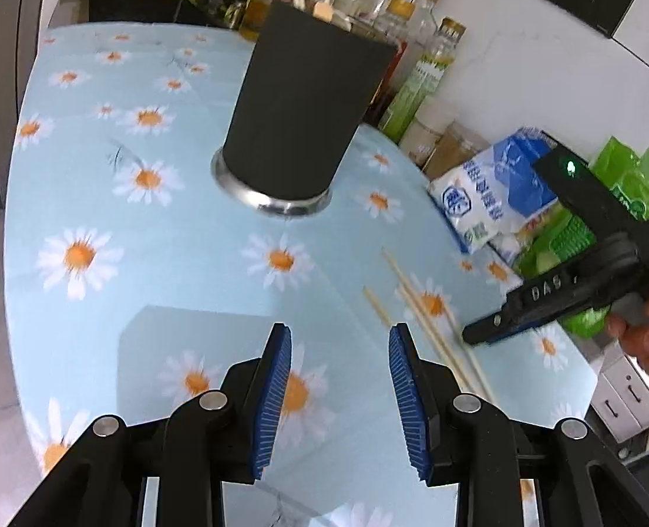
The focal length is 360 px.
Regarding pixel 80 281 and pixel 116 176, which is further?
pixel 116 176

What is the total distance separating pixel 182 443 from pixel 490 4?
0.570 m

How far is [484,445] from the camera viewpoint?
6.4 cm

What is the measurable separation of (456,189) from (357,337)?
24.6 centimetres

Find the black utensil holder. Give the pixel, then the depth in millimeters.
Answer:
[299, 99], 240 millimeters

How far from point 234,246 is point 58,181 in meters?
0.161

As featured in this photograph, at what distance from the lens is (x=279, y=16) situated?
208 mm

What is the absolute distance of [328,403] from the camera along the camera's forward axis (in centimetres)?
20.8

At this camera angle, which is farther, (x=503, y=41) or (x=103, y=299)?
(x=503, y=41)

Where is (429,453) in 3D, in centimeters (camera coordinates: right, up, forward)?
(2.2, -4.2, 6.9)

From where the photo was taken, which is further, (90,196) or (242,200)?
(242,200)

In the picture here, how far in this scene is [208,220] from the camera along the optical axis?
27.1 centimetres

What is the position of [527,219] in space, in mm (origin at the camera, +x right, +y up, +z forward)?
(235, 49, 372)

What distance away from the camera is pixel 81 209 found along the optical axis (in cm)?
22.5

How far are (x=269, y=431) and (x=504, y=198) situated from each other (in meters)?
0.399

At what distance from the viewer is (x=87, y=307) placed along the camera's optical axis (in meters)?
0.184

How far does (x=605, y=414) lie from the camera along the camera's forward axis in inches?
53.45

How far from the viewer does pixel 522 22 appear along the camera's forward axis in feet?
1.153
